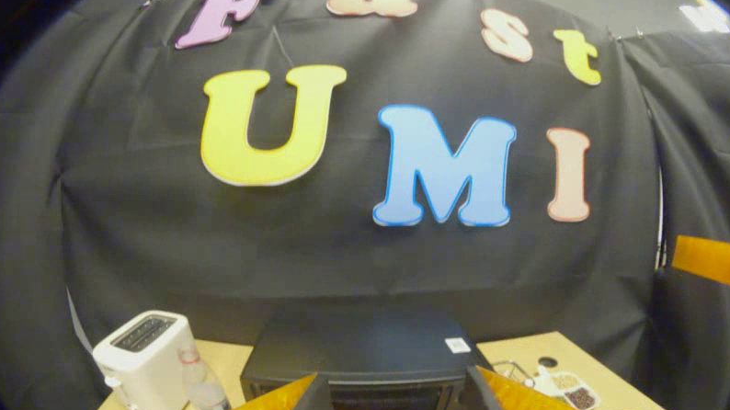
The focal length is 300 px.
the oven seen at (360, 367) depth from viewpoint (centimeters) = 33.4
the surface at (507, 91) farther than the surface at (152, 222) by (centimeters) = 9.1
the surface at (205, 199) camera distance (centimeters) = 60.4
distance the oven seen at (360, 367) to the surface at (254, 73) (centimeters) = 72.0
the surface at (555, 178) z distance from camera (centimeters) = 70.3
